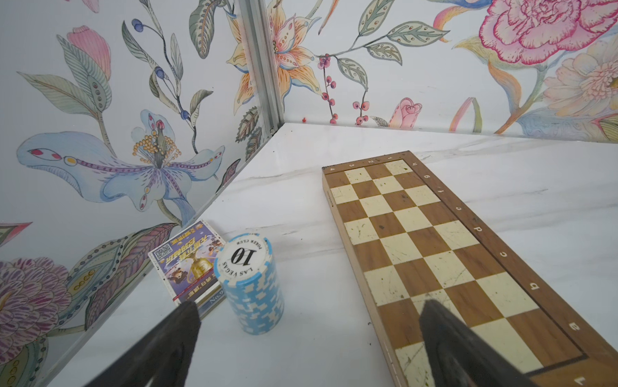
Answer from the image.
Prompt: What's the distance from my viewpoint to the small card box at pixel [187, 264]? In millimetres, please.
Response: 218 millimetres

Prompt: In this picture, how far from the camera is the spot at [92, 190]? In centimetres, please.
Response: 24.8 centimetres

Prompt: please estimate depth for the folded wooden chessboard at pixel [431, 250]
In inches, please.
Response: 7.5 inches

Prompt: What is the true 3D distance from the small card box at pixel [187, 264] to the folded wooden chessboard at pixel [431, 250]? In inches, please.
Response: 8.4 inches

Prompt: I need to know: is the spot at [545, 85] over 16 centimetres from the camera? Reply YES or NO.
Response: YES

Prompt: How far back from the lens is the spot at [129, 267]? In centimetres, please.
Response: 29.2 centimetres

